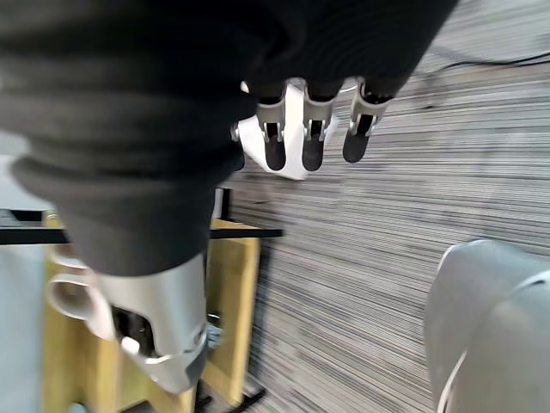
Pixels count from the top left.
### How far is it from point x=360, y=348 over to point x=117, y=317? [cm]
Close to 67.9 centimeters.

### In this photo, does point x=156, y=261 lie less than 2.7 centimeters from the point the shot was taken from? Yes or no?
No.

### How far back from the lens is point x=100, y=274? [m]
0.062 meters, roughly.

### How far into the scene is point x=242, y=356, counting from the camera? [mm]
819 millimeters.

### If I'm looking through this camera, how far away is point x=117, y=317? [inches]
It's about 2.6 inches away.

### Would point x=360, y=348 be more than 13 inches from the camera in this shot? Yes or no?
Yes.

